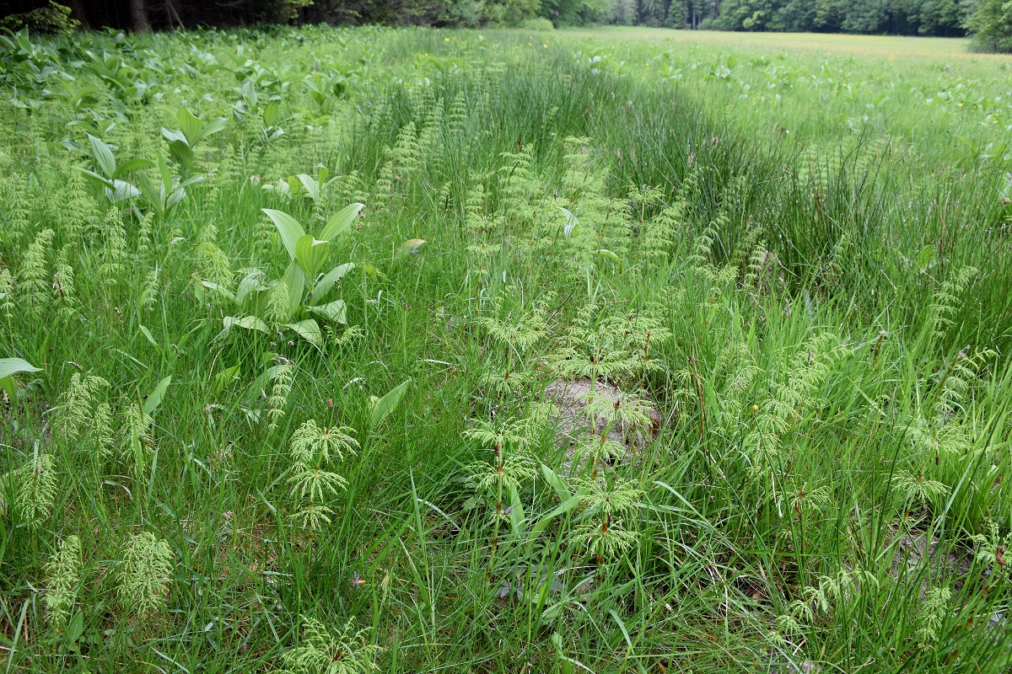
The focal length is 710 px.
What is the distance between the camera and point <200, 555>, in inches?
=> The distance from the camera to point <200, 555> is 45.0 inches.
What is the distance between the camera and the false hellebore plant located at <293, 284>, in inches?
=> The distance from the camera to the false hellebore plant located at <293, 284> is 65.8 inches.
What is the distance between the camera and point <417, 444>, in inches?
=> The distance from the camera to point <417, 444> is 53.2 inches.
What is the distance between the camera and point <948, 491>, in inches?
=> The distance from the camera to point <948, 491> is 50.4 inches.
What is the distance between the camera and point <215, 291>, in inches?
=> The distance from the camera to point <215, 291> is 66.1 inches.
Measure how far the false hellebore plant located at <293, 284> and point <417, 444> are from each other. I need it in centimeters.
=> The vector from the false hellebore plant located at <293, 284> to point <417, 444> has a length of 56.5 centimeters.
